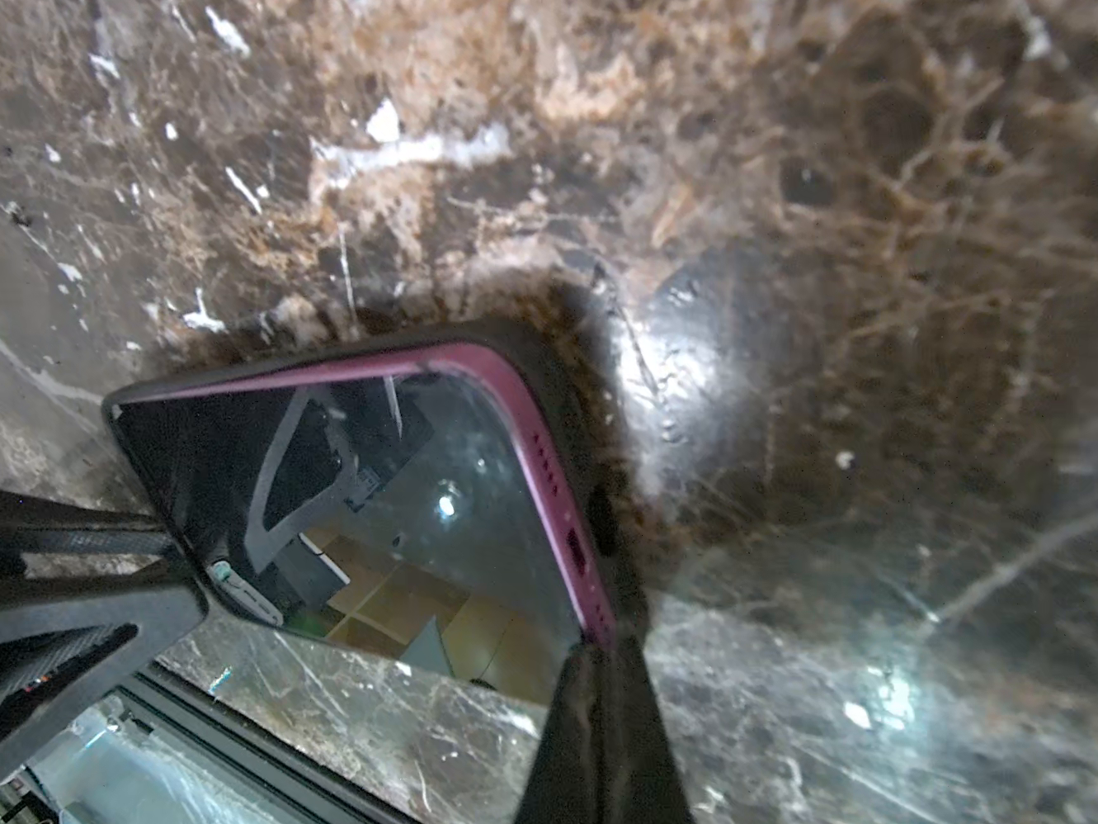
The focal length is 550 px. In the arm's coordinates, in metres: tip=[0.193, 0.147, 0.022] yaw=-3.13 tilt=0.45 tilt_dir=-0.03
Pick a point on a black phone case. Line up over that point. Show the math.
Black phone case: at (557, 390)
Spot straight below the gripper: (631, 598)
Offset right in the image: about -0.013 m
Offset up in the image: about 0.041 m
Image right, in the arm's axes = (cos(yaw), sin(yaw)) = (cos(-3.13), sin(-3.13)) = (-1.000, -0.012)
Image up, in the arm's axes = (-sin(yaw), cos(yaw)) = (0.012, -1.000)
Move = offset right * image right + offset up * image up = -0.013 * (-1.000, -0.012) + 0.041 * (0.012, -1.000) = (0.013, -0.041) m
New position = tip + move = (0.193, 0.147) + (0.013, -0.041) = (0.206, 0.106) m
Length of the move = sqrt(0.013^2 + (-0.041)^2) = 0.043 m
Lined up already (within 0.02 m)? 0.043 >= 0.02, so no
